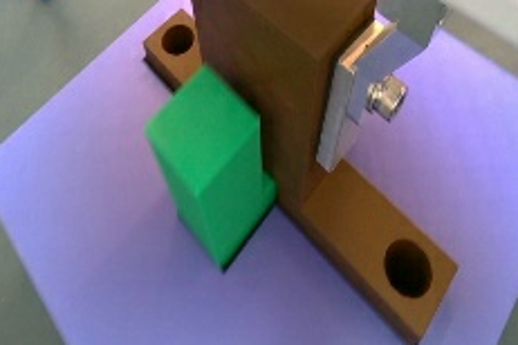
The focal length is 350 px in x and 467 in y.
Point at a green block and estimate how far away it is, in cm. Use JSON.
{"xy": [205, 142], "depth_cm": 12.2}
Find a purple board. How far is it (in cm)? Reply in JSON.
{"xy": [169, 343], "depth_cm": 14.9}
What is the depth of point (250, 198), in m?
0.15
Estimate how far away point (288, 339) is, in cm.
14.7
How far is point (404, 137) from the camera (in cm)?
18.1
